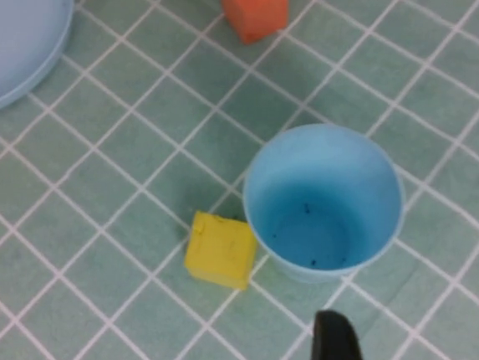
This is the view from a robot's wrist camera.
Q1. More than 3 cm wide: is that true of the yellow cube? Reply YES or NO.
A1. YES

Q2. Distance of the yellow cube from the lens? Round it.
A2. 32 cm

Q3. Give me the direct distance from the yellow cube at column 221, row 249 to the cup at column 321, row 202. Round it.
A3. 8 cm

